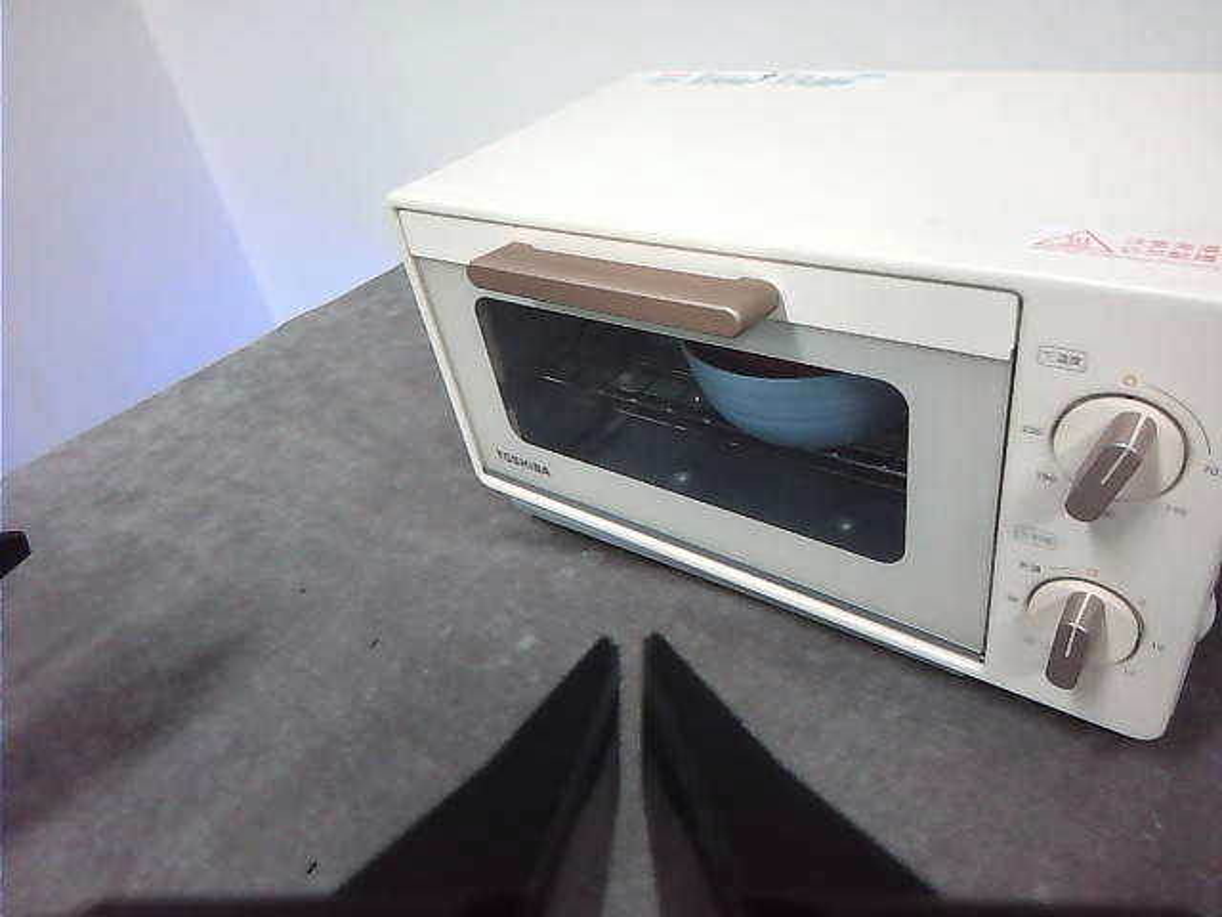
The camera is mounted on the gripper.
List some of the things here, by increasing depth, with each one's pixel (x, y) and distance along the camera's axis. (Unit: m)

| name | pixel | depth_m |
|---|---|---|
| white toaster oven | [927, 365] | 0.284 |
| blue bowl | [818, 411] | 0.339 |

